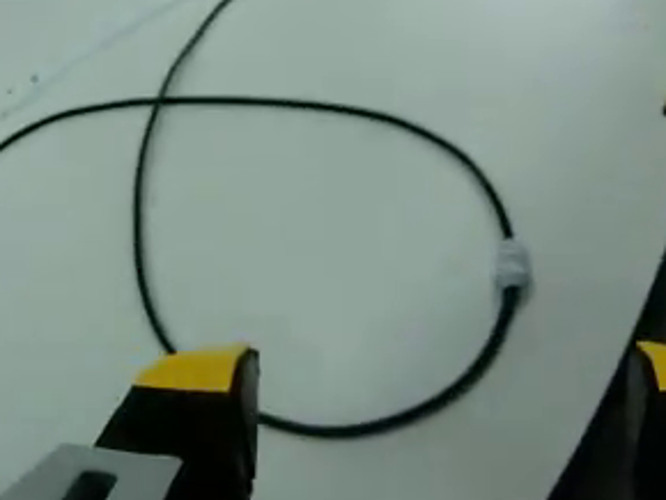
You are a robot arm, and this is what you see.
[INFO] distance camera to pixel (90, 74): 44.7 cm
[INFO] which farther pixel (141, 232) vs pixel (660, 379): pixel (141, 232)
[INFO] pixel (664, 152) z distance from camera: 31.2 cm
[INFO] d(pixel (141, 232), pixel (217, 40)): 23.3 cm
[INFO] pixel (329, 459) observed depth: 23.8 cm
